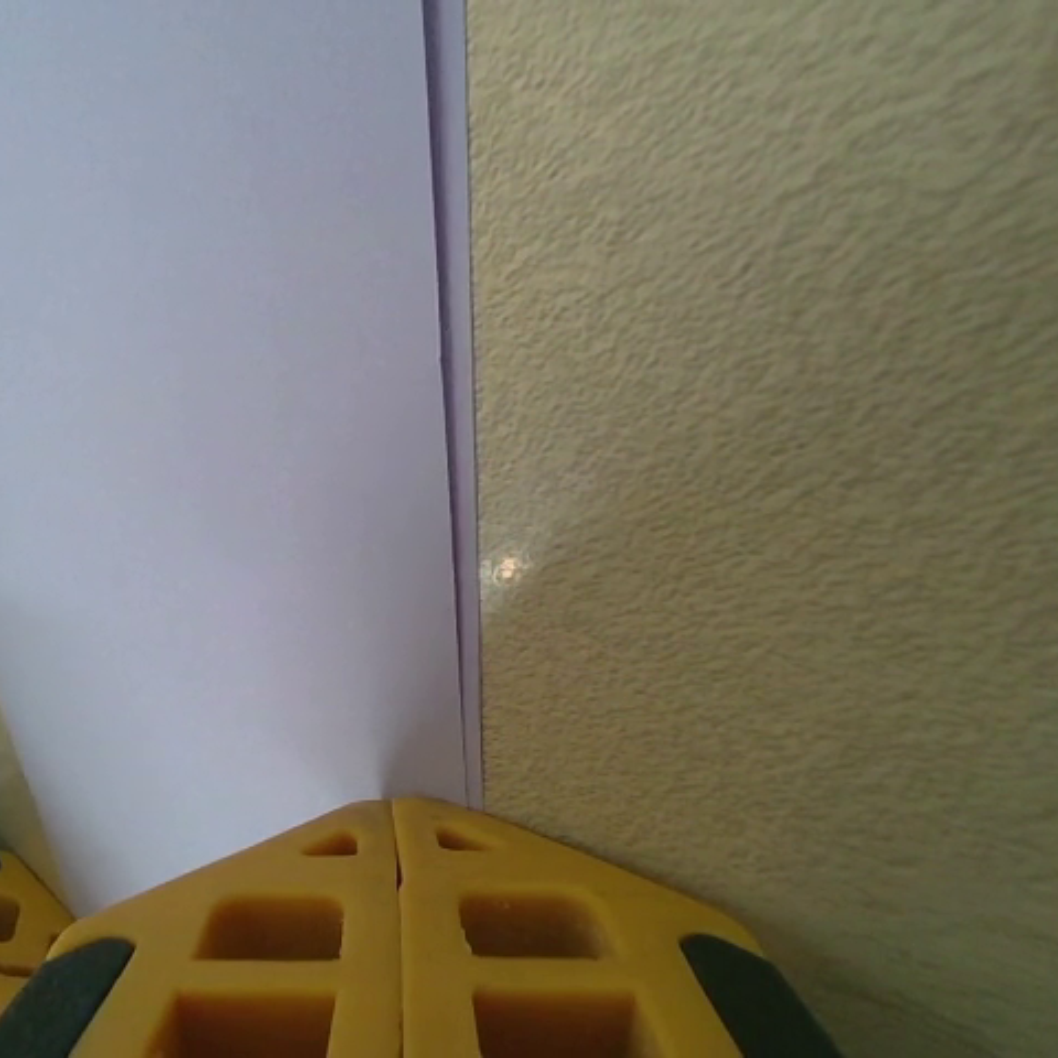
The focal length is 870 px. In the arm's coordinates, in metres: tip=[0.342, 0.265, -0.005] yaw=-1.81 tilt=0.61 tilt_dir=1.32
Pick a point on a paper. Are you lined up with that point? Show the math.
Paper: at (131, 225)
Going straight down, the gripper lands at: (413, 836)
Offset right in the image ≈ -0.029 m
Offset up in the image ≈ 0.061 m
Image right, in the arm's axes = (cos(yaw), sin(yaw)) = (cos(-1.81), sin(-1.81)) = (-0.237, -0.972)
Image up, in the arm's axes = (-sin(yaw), cos(yaw)) = (0.972, -0.237)
Move = offset right × image right + offset up × image up = -0.029 × (-0.237, -0.972) + 0.061 × (0.972, -0.237) = (0.066, 0.014) m
Goal = tip + move = (0.342, 0.265) + (0.066, 0.014) = (0.408, 0.279) m
Distance to move = √(0.066² + 0.014²) = 0.067 m
Lined up (within 0.02 m)? 0.067 ≥ 0.02, so no
